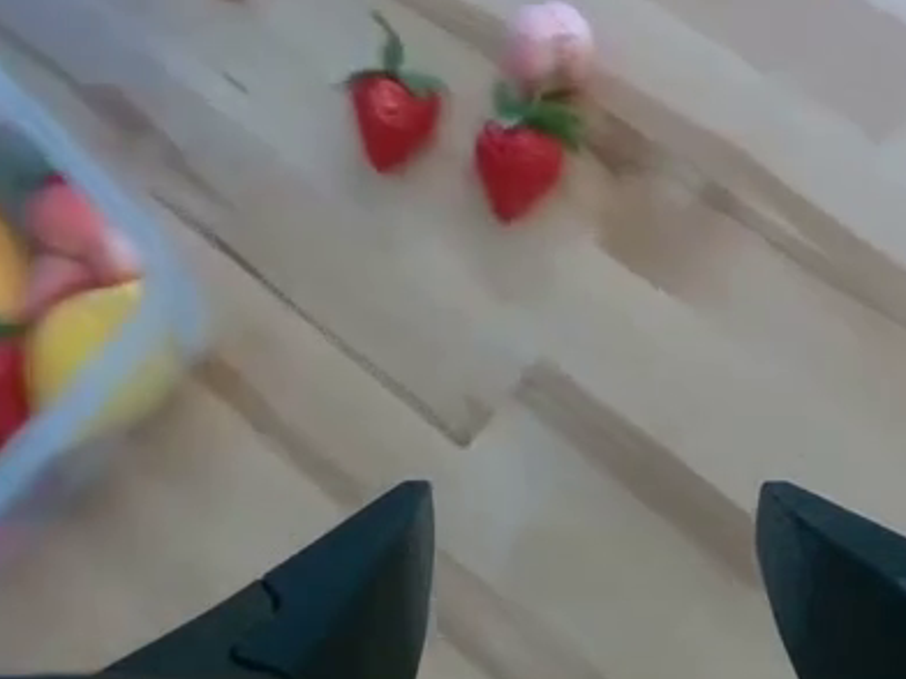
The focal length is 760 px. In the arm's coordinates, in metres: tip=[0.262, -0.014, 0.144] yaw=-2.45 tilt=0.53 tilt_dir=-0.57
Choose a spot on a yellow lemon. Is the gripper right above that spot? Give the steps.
Yellow lemon: pixel (88, 317)
Spot straight below the gripper: (653, 503)
Error right in the image ~ -0.190 m
Error up in the image ~ 0.062 m
Image right, in the arm's axes = (cos(yaw), sin(yaw)) = (cos(-2.45), sin(-2.45)) = (-0.770, -0.638)
Image up, in the arm's axes = (-sin(yaw), cos(yaw)) = (0.638, -0.770)
Move = error right * image right + error up * image up = -0.190 * (-0.770, -0.638) + 0.062 * (0.638, -0.770) = (0.186, 0.073) m
Target = tip + move = (0.262, -0.014) + (0.186, 0.073) = (0.448, 0.059) m
Distance to move = sqrt(0.186**2 + 0.073**2) = 0.200 m
Lined up (within 0.02 m)? 0.200 >= 0.02, so no
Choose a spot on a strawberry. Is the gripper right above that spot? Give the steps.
Strawberry: pixel (525, 137)
Spot straight below the gripper: (653, 503)
Error right in the image ~ -0.040 m
Error up in the image ~ 0.123 m
Image right, in the arm's axes = (cos(yaw), sin(yaw)) = (cos(-2.45), sin(-2.45)) = (-0.770, -0.638)
Image up, in the arm's axes = (-sin(yaw), cos(yaw)) = (0.638, -0.770)
Move = error right * image right + error up * image up = -0.040 * (-0.770, -0.638) + 0.123 * (0.638, -0.770) = (0.109, -0.069) m
Target = tip + move = (0.262, -0.014) + (0.109, -0.069) = (0.371, -0.083) m
Distance to move = sqrt(0.109**2 + (-0.069)**2) = 0.129 m
Lined up (within 0.02 m)? 0.129 >= 0.02, so no
